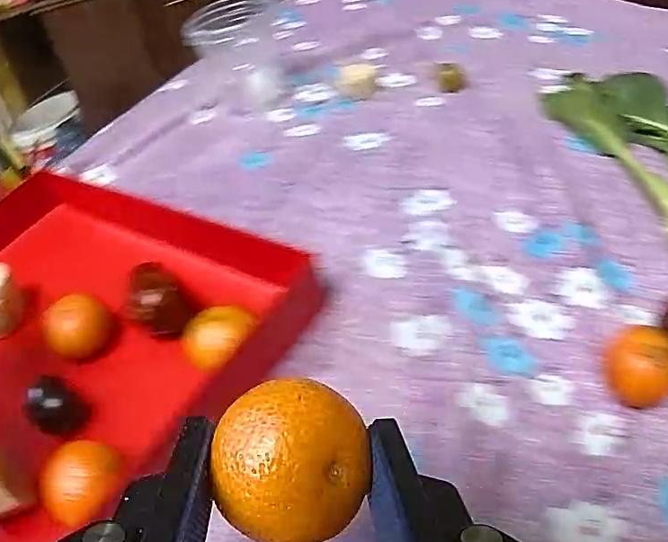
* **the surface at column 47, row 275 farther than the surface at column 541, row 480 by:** 12.5 cm
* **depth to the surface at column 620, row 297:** 24.2 cm
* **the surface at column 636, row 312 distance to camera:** 23.5 cm
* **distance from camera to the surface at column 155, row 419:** 22.8 cm
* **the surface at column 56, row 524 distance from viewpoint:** 19.0 cm
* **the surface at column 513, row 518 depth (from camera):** 17.7 cm
